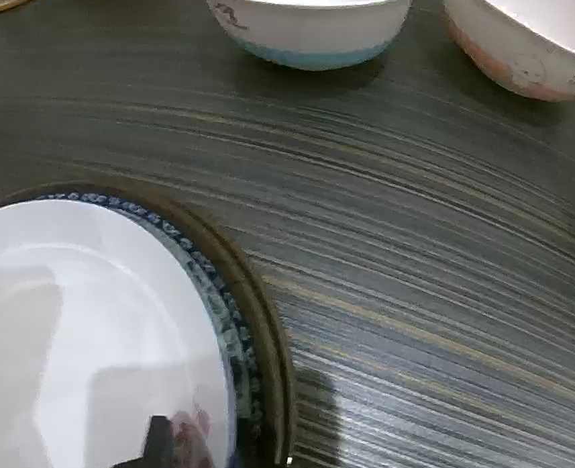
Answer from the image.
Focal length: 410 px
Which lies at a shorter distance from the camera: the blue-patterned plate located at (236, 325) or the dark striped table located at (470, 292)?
The closer one is the blue-patterned plate.
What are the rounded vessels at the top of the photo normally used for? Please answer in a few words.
Holding and serving food
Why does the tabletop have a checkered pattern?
The tabletop is not checkered; it has a pattern of streaky stripes.
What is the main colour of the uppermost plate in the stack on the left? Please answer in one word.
White
